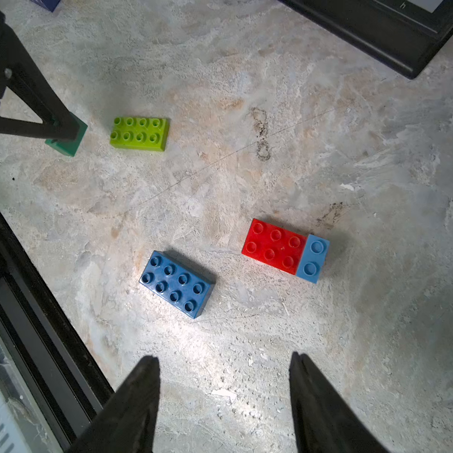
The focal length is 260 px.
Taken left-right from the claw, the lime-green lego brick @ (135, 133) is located 91 millimeters left.
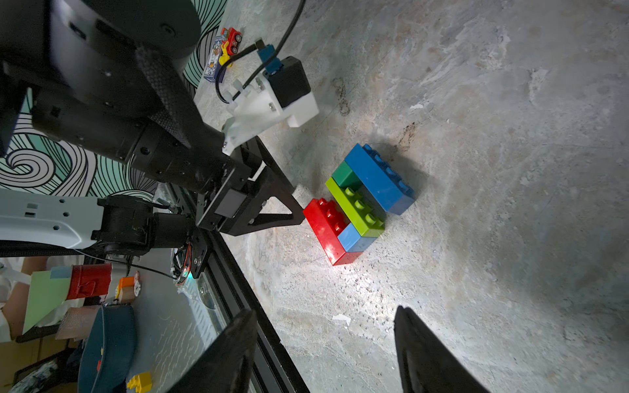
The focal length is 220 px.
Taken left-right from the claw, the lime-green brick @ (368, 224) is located 39 millimeters right.
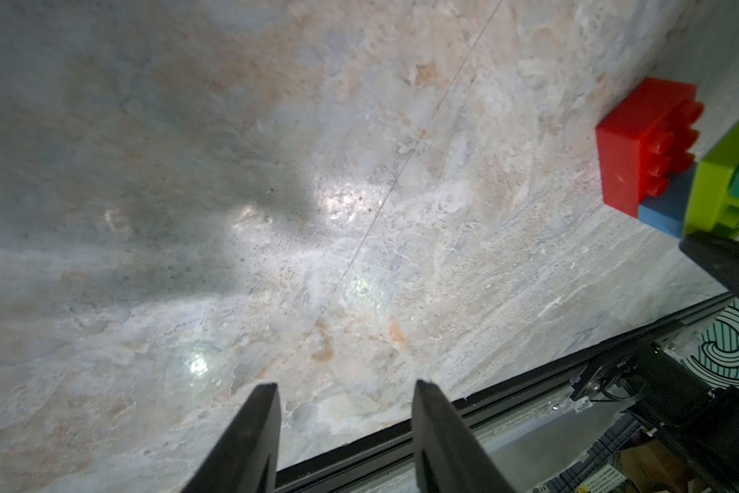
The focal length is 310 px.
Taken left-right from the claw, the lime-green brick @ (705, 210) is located 161 millimeters right.
